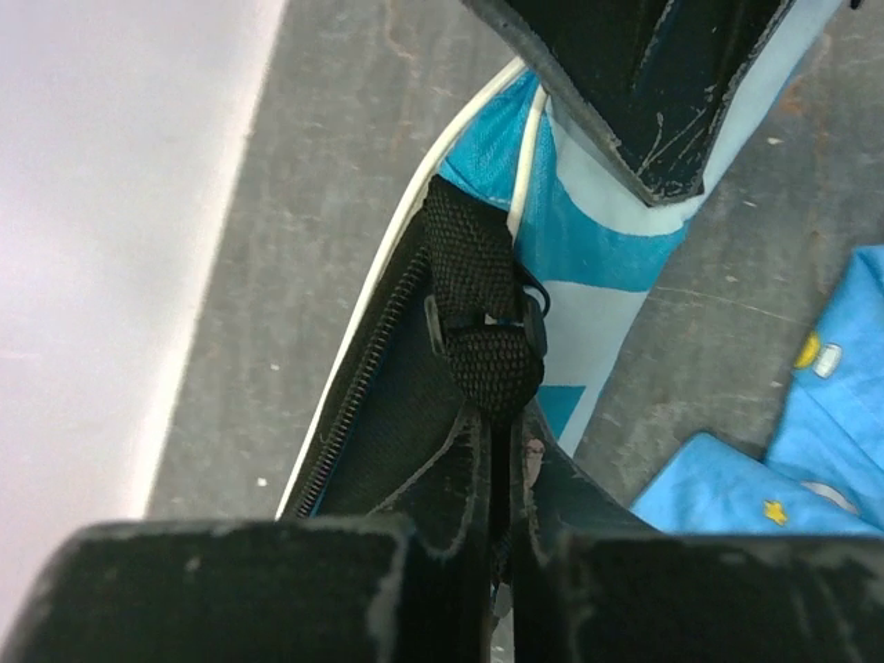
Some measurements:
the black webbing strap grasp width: 1.9 cm
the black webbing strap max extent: 4.6 cm
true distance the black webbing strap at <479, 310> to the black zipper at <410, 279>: 1.7 cm
